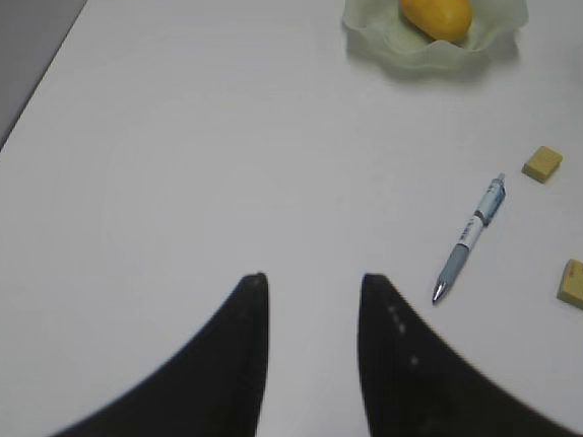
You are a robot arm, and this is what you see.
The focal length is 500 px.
Prompt: What's the along-axis gap between the gripper tips and the pen seen at (471, 237), in cm?
Response: 26.3 centimeters

Prompt: am i left of the pen seen at (471, 237)
Reply YES or NO.
Response: YES

